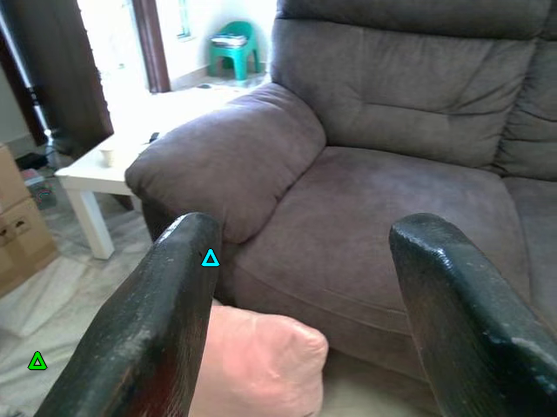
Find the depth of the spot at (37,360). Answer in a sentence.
It's 86.2 centimetres away.
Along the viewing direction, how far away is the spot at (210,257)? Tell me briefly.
About 9.1 centimetres from the camera.
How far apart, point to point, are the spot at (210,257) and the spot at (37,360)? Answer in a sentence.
I get 103.1 centimetres.
